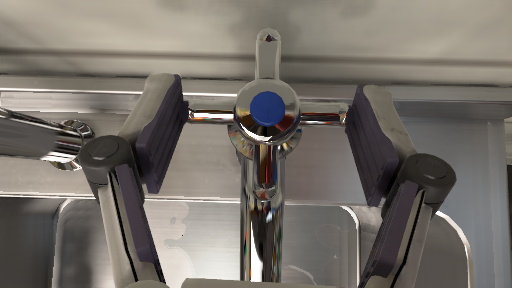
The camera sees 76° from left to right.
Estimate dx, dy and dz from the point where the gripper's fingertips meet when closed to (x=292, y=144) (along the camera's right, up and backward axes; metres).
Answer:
(0.013, -0.012, -0.024)

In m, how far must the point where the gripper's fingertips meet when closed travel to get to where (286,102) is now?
0.01

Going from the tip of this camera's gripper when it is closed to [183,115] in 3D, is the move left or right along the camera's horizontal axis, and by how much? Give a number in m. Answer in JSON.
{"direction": "left", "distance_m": 0.033}

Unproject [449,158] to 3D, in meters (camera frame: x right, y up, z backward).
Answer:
(0.183, -0.014, -0.310)

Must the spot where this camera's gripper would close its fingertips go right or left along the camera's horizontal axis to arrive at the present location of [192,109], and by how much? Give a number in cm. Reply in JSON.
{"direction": "left", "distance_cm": 2.9}

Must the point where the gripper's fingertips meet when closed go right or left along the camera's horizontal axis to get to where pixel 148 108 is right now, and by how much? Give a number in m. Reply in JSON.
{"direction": "left", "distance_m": 0.042}

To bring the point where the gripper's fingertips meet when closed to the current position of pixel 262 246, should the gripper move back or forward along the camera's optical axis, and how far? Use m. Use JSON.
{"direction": "forward", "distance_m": 0.031}

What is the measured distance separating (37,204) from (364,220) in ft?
1.75

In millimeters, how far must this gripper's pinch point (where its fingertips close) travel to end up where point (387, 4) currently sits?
75

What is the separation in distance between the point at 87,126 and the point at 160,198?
0.10m

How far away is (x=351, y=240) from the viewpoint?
578mm

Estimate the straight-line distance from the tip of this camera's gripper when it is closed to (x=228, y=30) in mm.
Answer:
67

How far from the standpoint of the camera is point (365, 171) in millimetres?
119

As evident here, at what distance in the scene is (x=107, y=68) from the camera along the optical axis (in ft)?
0.81

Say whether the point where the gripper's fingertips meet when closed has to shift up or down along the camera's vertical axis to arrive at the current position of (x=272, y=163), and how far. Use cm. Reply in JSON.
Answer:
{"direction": "down", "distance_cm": 1.9}

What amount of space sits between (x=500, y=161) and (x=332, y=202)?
162 mm

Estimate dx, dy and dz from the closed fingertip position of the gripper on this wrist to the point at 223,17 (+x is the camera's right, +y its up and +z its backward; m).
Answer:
(-0.021, 0.051, -0.027)

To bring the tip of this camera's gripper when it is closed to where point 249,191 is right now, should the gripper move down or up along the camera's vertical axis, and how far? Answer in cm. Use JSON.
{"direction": "down", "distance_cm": 3.7}

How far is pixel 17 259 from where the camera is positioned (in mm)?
500

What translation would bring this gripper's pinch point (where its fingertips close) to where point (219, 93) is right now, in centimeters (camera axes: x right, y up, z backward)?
(-3.3, 2.8, -12.0)
